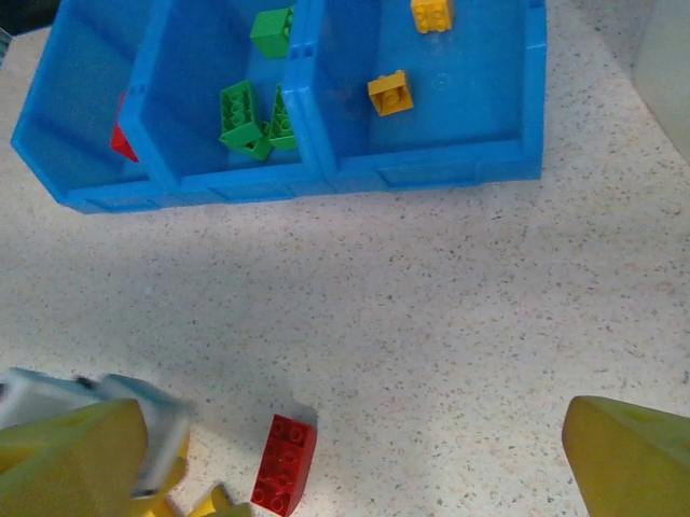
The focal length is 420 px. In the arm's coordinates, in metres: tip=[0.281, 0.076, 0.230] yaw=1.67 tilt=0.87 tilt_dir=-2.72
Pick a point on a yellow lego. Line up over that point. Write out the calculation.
Yellow lego: at (389, 91)
Where the gripper would land: (465, 418)
Gap right in the picture ≈ -0.032 m
Gap up in the picture ≈ 0.260 m
Picture right, in the arm's axes = (cos(yaw), sin(yaw)) = (cos(1.67), sin(1.67)) = (-0.099, 0.995)
Picture up, in the arm's axes = (-sin(yaw), cos(yaw)) = (-0.995, -0.099)
Move = gap right × picture right + gap up × picture up = -0.032 × (-0.099, 0.995) + 0.260 × (-0.995, -0.099) = (-0.256, -0.058) m
New position = tip + move = (0.281, 0.076) + (-0.256, -0.058) = (0.025, 0.018) m
Distance to move = √((-0.256)² + (-0.058)²) = 0.262 m
Lined up to begin with (within 0.02 m)? 0.262 ≥ 0.02, so no
